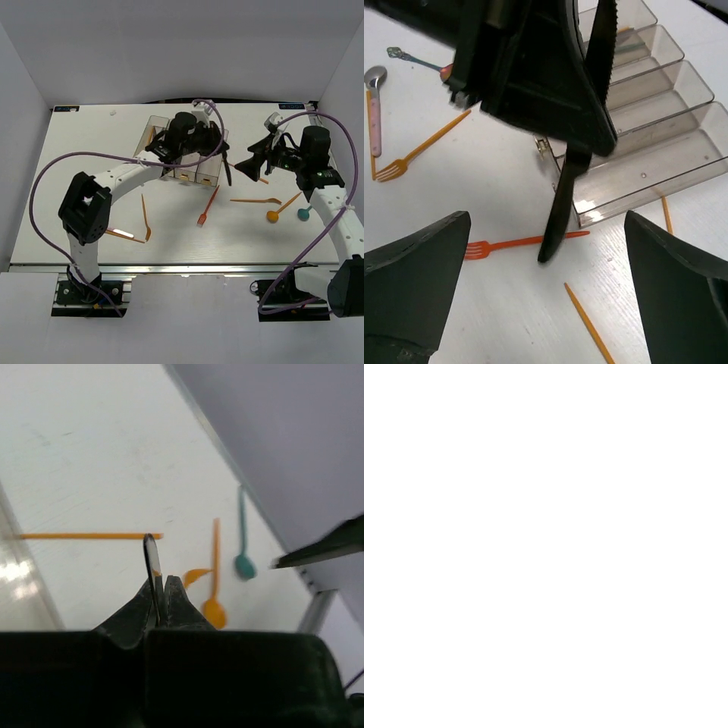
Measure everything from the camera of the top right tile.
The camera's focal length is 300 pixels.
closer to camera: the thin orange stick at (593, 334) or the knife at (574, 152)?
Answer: The knife.
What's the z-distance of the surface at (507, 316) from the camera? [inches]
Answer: Around 13.9 inches.
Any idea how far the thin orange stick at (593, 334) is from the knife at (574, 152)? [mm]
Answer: Around 237 millimetres.
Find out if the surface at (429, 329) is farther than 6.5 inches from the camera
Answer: No.
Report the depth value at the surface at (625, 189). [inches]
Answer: Around 15.7 inches.
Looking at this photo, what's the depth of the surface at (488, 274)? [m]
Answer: Around 0.378 metres.
